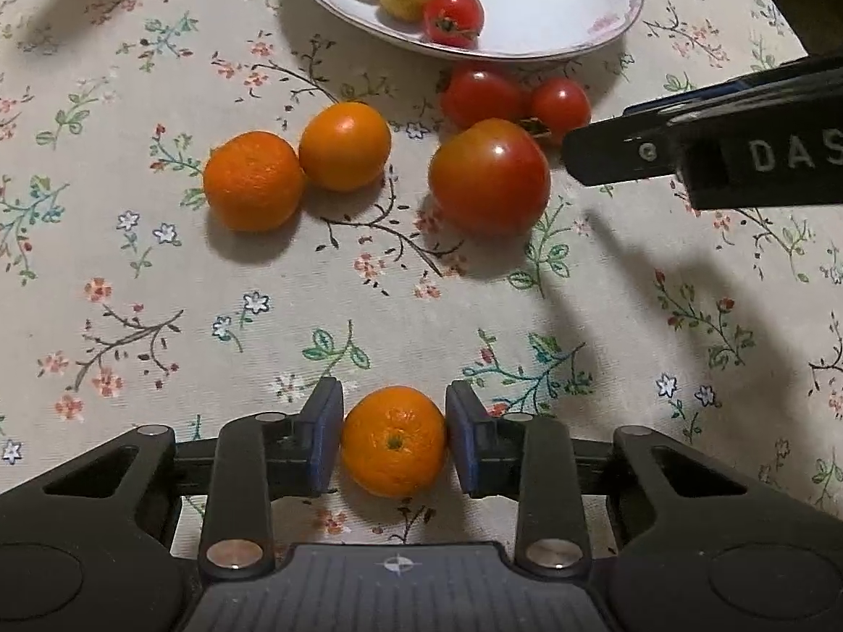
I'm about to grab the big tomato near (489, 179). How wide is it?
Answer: 40 mm
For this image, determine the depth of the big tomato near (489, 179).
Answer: 175 mm
